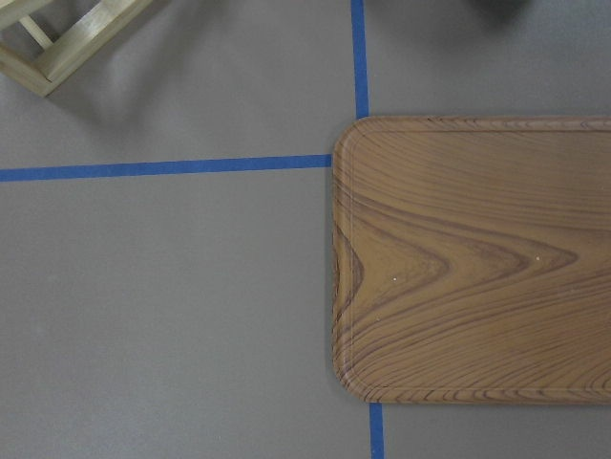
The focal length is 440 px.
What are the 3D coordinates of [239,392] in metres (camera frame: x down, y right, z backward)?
(0.122, -0.051, -0.339)

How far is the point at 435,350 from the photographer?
13.00 inches

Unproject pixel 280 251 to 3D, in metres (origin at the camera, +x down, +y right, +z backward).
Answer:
(0.015, -0.020, -0.343)

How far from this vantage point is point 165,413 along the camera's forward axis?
339 millimetres

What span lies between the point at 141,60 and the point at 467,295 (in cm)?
31.1

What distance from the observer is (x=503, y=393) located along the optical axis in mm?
329

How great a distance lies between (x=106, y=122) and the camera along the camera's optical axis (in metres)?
0.35

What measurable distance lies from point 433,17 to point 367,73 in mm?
69

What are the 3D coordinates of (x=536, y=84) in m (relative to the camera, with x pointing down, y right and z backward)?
(-0.115, 0.179, -0.345)

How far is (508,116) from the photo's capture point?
0.34 metres

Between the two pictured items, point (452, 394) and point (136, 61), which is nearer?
point (452, 394)

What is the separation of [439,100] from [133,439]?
35.1 cm

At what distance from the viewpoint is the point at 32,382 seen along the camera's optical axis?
1.122 ft

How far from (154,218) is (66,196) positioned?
0.07 m

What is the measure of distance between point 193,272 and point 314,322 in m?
0.10

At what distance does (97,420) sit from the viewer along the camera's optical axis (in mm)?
340

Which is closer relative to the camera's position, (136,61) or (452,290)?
(452,290)

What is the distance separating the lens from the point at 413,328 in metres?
0.33

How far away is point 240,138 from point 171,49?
9.1 centimetres

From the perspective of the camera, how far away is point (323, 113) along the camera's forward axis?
1.143 ft
